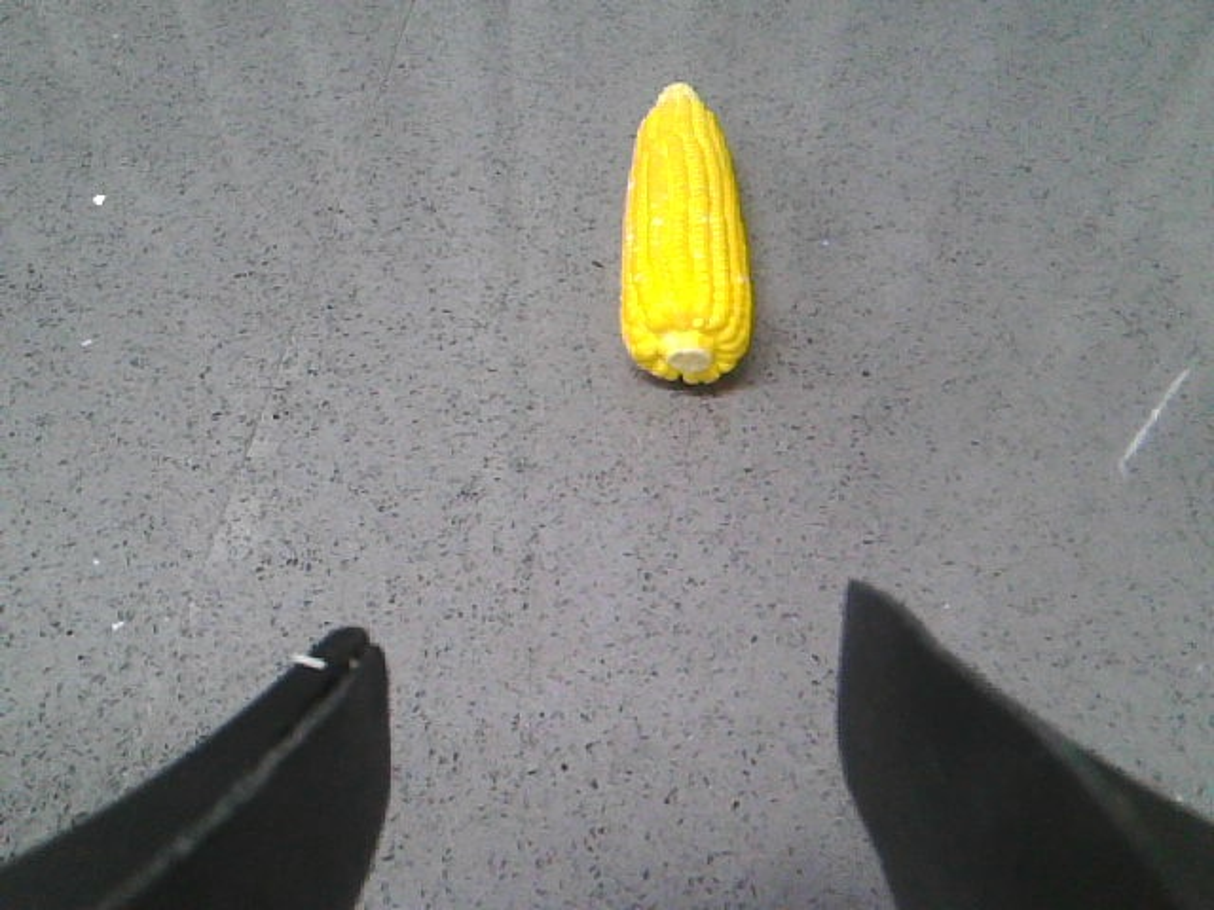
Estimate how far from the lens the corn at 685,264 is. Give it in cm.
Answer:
The corn at 685,264 sits about 35.5 cm away.
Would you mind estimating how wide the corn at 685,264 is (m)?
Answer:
0.049 m wide.
